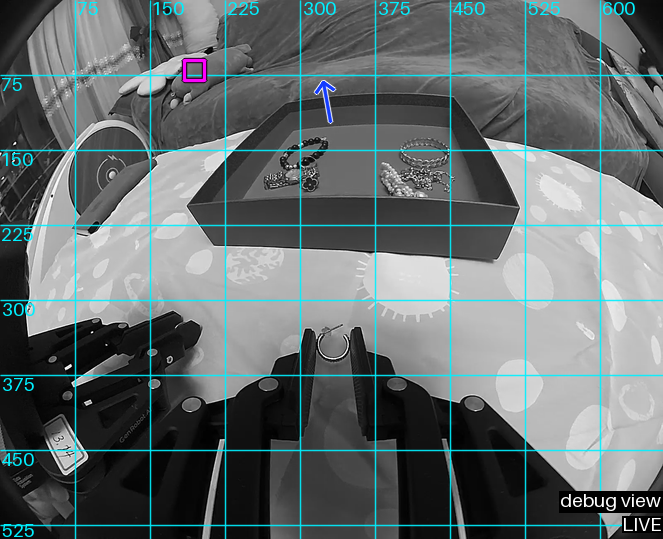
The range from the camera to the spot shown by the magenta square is 75.0 cm.
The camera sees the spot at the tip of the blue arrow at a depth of 63.2 cm.
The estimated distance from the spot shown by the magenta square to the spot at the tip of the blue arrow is 67.7 cm.
